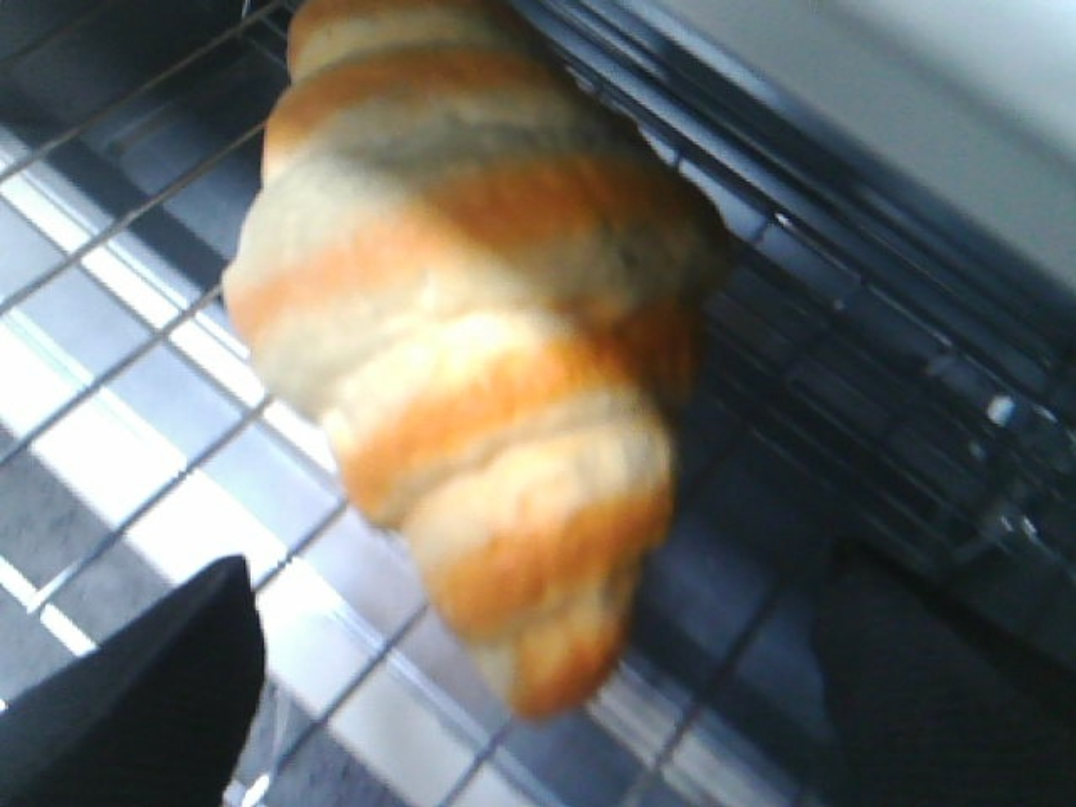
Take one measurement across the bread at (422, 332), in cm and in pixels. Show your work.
Real span ~ 8.3 cm
Edge pixels: (222, 279), (681, 401)
Apparent span = sqrt((681 - 222)**2 + (401 - 279)**2) = 475 px
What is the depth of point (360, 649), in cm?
17.2
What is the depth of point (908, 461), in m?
0.231
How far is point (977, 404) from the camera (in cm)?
24.3
